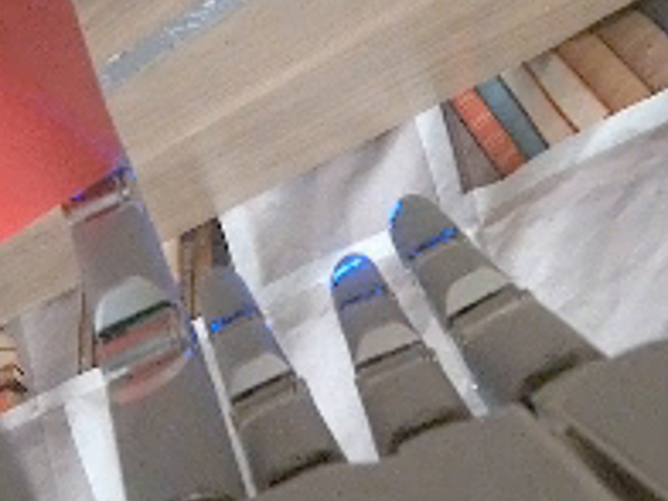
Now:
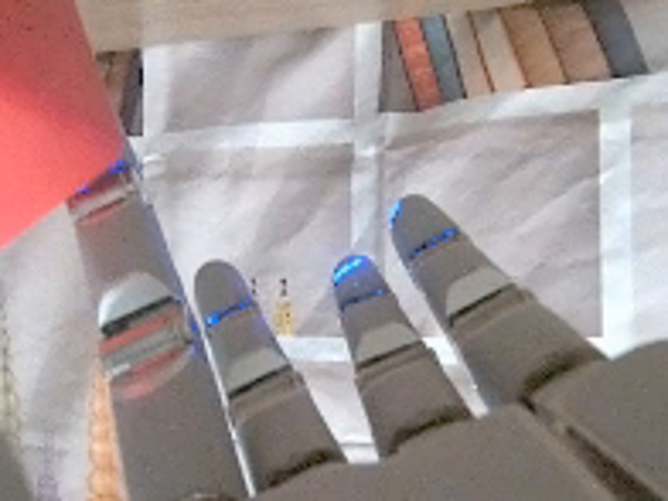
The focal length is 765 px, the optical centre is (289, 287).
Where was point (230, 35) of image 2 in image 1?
[297, 173]
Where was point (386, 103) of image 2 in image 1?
[469, 182]
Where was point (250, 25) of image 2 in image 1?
[314, 157]
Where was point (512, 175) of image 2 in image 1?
[626, 207]
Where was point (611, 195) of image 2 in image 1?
out of view
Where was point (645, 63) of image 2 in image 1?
out of view
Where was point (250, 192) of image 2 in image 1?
hidden
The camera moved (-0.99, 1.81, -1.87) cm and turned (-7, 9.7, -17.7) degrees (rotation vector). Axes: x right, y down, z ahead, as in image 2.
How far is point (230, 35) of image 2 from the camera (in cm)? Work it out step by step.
In image 1: (297, 173)
Lens distortion: small, but non-square pixels can throw off triangulation
Depth ≈ 57.5 cm
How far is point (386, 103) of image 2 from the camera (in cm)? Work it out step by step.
In image 1: (469, 182)
Lens distortion: small, but non-square pixels can throw off triangulation
Depth ≈ 55.1 cm
